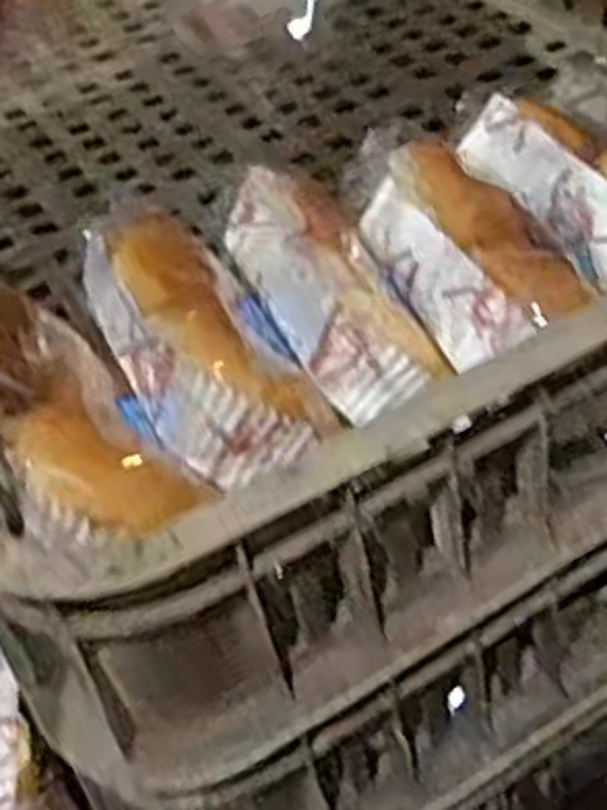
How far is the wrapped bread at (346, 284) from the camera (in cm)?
41.2
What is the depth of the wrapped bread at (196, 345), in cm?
39.1
